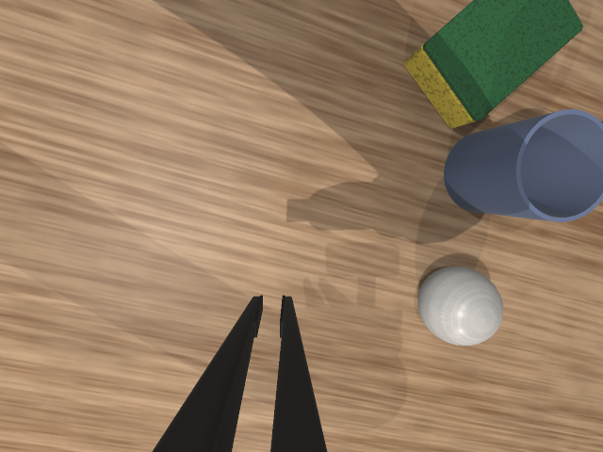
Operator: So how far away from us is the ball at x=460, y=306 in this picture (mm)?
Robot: 238mm
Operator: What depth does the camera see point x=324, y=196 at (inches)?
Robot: 10.8in
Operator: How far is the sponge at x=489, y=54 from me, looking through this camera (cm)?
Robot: 23.7cm
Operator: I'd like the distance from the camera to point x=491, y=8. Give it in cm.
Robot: 23.3cm
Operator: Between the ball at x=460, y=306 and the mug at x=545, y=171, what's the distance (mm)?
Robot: 134mm
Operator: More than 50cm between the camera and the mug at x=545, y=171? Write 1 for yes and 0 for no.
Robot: 0
